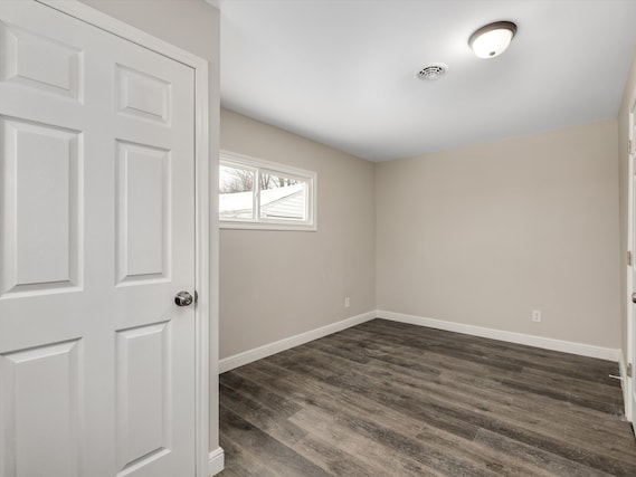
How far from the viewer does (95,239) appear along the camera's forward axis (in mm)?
1308

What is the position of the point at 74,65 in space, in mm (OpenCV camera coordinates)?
(-944, -674, 1253)

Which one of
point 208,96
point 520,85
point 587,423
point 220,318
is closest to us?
point 208,96

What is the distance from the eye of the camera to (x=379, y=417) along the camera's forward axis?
2172mm

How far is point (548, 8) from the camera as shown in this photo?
161 cm

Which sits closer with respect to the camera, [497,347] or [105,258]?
[105,258]

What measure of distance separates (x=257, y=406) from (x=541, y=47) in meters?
3.16

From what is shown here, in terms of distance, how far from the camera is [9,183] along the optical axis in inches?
44.6

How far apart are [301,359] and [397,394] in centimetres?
114

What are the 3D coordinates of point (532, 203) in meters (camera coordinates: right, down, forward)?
(2.53, -0.41, 3.54)

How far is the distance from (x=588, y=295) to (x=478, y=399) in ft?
6.36

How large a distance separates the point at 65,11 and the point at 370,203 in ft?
13.3

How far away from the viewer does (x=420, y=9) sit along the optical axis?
1.66 m

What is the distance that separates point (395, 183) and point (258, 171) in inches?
90.6

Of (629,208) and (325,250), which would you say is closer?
(629,208)

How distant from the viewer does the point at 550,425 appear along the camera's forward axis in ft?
6.62

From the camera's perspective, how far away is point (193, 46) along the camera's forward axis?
5.29 feet

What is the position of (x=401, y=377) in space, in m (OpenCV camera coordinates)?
(0.77, 1.26, 2.80)

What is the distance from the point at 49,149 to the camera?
1.20 m

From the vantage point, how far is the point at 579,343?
3.24 m

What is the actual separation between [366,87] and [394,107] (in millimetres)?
499

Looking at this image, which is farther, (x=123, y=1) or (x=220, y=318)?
(x=220, y=318)

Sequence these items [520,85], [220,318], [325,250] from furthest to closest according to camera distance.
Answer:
[325,250]
[220,318]
[520,85]
